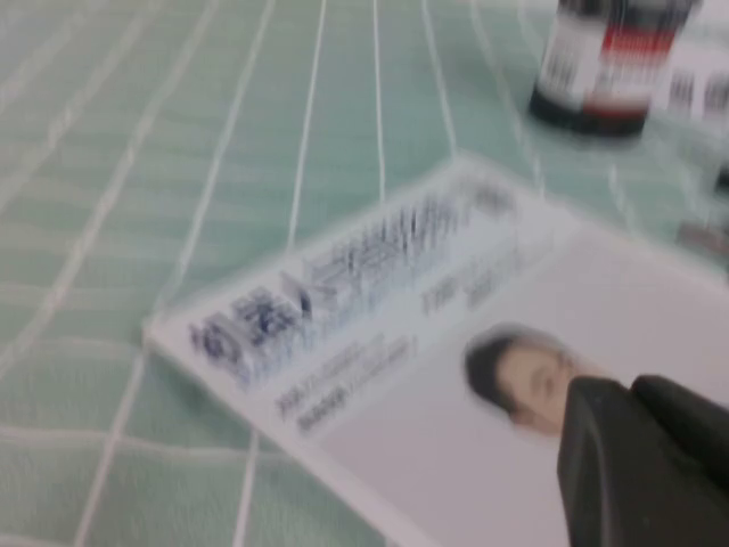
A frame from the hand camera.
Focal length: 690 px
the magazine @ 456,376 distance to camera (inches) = 10.0
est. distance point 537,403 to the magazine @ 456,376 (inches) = 1.2
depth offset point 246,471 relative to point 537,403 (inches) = -1.3
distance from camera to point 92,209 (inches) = 12.6
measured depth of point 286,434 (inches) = 8.8
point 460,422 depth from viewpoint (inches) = 9.2
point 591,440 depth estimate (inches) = 3.8
